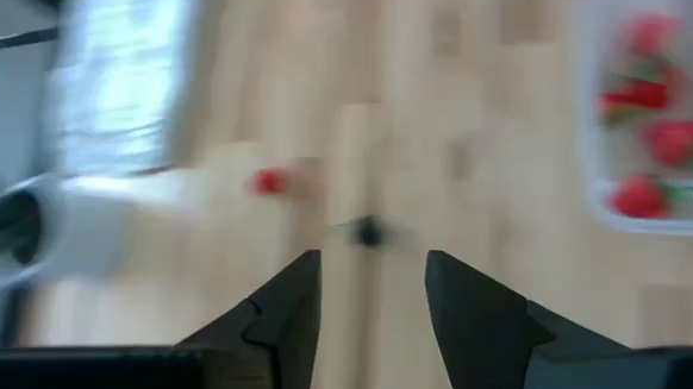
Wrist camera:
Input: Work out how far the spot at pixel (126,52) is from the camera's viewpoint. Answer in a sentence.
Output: The depth is 0.433 metres.
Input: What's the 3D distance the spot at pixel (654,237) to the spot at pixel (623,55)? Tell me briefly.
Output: ~0.139 metres
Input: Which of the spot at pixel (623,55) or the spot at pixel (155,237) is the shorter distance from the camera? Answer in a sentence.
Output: The spot at pixel (623,55) is the nearer one.
